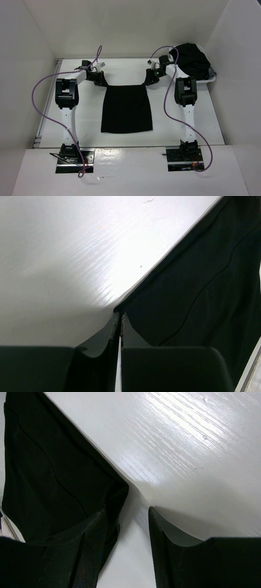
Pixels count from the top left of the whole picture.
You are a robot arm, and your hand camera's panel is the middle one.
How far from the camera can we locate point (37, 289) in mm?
110

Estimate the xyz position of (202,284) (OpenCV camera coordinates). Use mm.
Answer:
(89, -12, 218)

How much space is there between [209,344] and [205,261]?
118 millimetres

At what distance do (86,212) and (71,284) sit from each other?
0.165 ft

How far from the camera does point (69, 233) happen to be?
0.384 ft

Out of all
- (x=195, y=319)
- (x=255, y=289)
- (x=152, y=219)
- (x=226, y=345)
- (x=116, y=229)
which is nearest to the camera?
(x=116, y=229)

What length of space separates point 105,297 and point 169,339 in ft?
0.307

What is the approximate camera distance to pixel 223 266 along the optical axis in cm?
23.9

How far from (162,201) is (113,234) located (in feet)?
0.211

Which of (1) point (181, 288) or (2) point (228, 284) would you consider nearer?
(1) point (181, 288)

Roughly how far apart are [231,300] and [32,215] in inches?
10.97

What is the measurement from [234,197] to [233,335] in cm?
21.1

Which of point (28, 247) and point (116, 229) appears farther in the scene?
point (116, 229)

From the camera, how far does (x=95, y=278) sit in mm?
134

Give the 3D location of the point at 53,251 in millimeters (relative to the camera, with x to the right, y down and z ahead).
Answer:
(-50, -27, 112)

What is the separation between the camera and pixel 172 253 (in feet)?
0.596

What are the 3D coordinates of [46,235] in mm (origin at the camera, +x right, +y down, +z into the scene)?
(-52, -36, 109)

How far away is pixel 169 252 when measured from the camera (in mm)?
179

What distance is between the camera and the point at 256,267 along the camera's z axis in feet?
1.017

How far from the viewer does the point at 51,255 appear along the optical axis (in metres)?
0.112

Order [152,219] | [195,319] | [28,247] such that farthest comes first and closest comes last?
[195,319]
[152,219]
[28,247]

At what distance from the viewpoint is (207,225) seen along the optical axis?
0.697 ft

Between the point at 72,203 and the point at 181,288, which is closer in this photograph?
the point at 72,203
